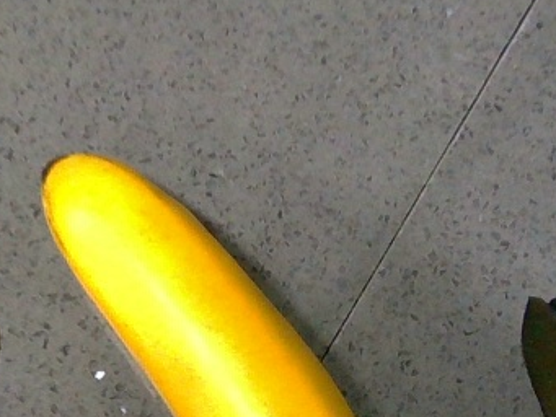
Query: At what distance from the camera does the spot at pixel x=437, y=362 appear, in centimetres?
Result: 19.5 centimeters
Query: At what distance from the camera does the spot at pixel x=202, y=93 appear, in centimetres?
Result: 22.2 centimeters
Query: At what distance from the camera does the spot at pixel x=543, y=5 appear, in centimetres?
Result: 25.7 centimeters
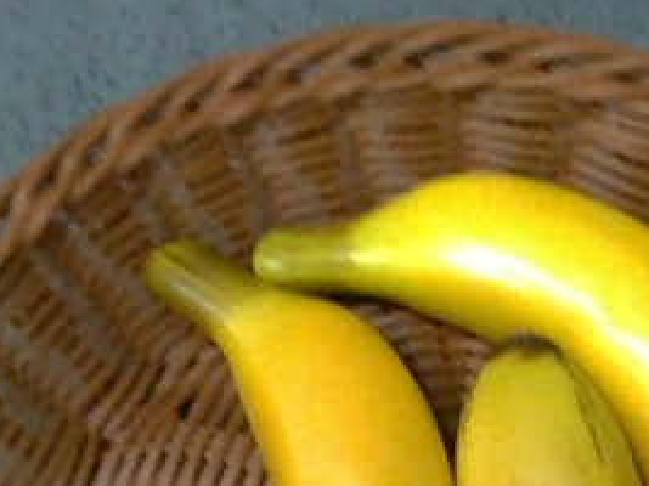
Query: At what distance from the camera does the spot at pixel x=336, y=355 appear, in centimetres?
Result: 20.4 centimeters
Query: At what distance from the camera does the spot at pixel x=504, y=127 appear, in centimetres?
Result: 23.0 centimeters
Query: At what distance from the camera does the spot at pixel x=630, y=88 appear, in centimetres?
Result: 21.5 centimeters
